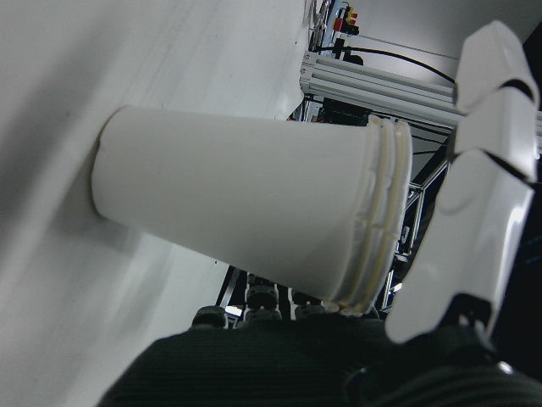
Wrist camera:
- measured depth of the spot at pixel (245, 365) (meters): 0.089
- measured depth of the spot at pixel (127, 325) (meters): 0.245
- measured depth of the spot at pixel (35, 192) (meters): 0.130
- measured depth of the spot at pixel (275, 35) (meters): 0.421
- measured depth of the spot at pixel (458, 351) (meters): 0.067
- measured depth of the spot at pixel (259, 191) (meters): 0.133
